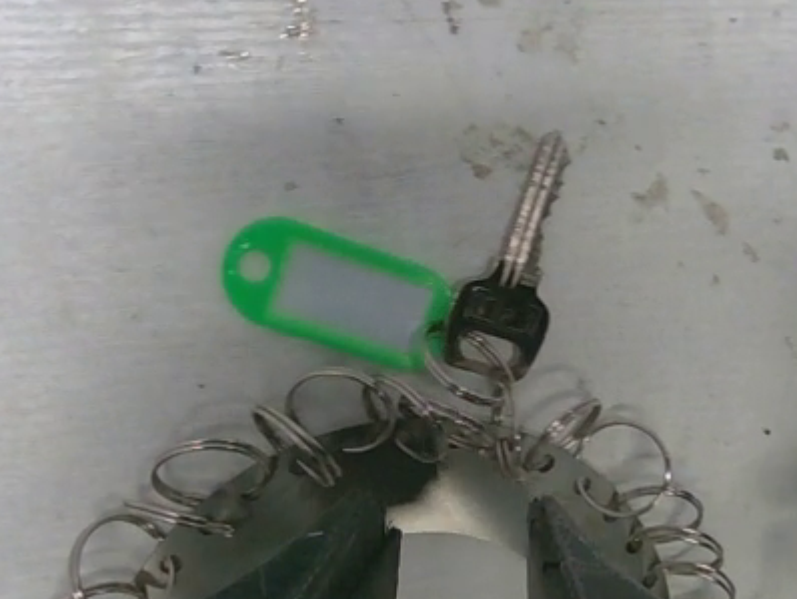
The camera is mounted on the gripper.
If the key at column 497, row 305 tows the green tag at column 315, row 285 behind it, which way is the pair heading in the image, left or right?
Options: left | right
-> right
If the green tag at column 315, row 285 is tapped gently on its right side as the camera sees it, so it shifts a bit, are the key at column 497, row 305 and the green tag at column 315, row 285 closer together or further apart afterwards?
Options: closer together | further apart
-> further apart
